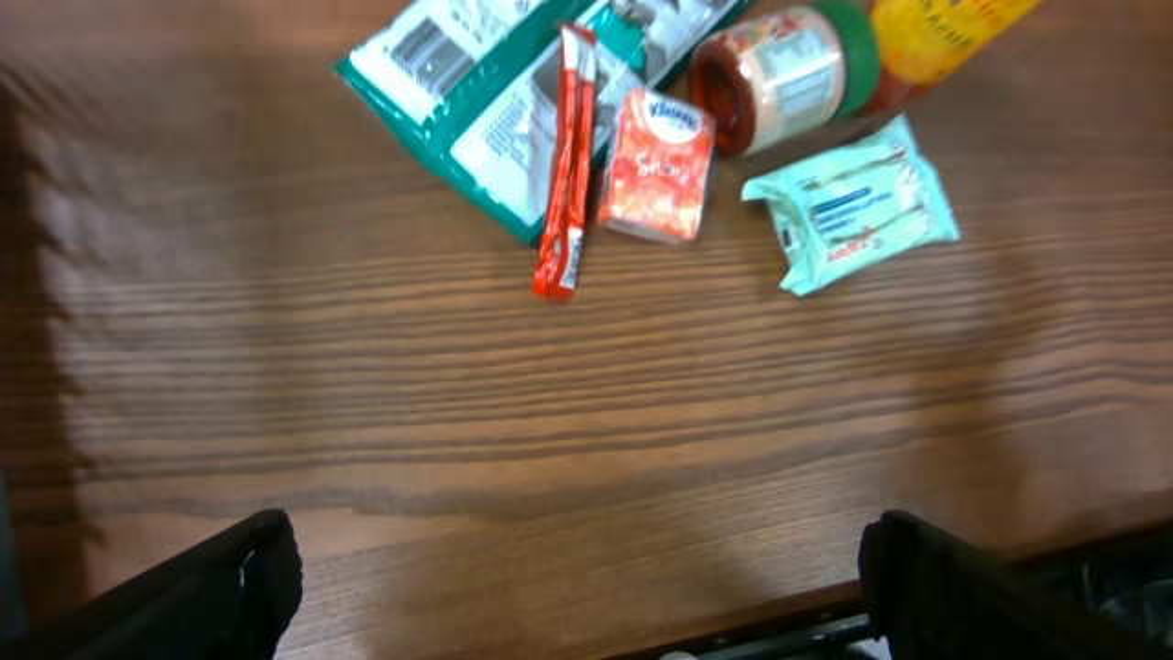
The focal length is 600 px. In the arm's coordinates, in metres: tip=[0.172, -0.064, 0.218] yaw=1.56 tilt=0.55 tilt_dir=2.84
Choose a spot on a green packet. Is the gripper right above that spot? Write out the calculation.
Green packet: pixel (856, 202)
Spot straight below the gripper: (512, 421)
Offset right in the image ≈ 0.197 m
Offset up in the image ≈ 0.127 m
Image right, in the arm's axes = (cos(yaw), sin(yaw)) = (cos(1.56), sin(1.56)) = (0.011, 1.000)
Image up, in the arm's axes = (-sin(yaw), cos(yaw)) = (-1.000, 0.011)
Move = offset right × image right + offset up × image up = 0.197 × (0.011, 1.000) + 0.127 × (-1.000, 0.011) = (-0.125, 0.198) m
New position = tip + move = (0.172, -0.064) + (-0.125, 0.198) = (0.047, 0.134) m
Length of the move = √((-0.125)² + 0.198²) = 0.234 m
Lined up (within 0.02 m)? 0.234 ≥ 0.02, so no
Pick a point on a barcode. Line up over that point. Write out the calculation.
Barcode: pixel (429, 55)
Spot straight below the gripper: (512, 421)
Offset right in the image ≈ -0.048 m
Offset up in the image ≈ 0.195 m
Image right, in the arm's axes = (cos(yaw), sin(yaw)) = (cos(1.56), sin(1.56)) = (0.011, 1.000)
Image up, in the arm's axes = (-sin(yaw), cos(yaw)) = (-1.000, 0.011)
Move = offset right × image right + offset up × image up = -0.048 × (0.011, 1.000) + 0.195 × (-1.000, 0.011) = (-0.196, -0.046) m
New position = tip + move = (0.172, -0.064) + (-0.196, -0.046) = (-0.024, -0.110) m
Length of the move = √((-0.196)² + (-0.046)²) = 0.201 m
Already lined up (within 0.02 m)? 0.201 ≥ 0.02, so no
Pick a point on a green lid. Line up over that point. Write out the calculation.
Green lid: pixel (866, 66)
Spot straight below the gripper: (512, 421)
Offset right in the image ≈ 0.181 m
Offset up in the image ≈ 0.190 m
Image right, in the arm's axes = (cos(yaw), sin(yaw)) = (cos(1.56), sin(1.56)) = (0.011, 1.000)
Image up, in the arm's axes = (-sin(yaw), cos(yaw)) = (-1.000, 0.011)
Move = offset right × image right + offset up × image up = 0.181 × (0.011, 1.000) + 0.190 × (-1.000, 0.011) = (-0.188, 0.183) m
New position = tip + move = (0.172, -0.064) + (-0.188, 0.183) = (-0.016, 0.119) m
Length of the move = √((-0.188)² + 0.183²) = 0.262 m
Already lined up (within 0.02 m)? 0.262 ≥ 0.02, so no
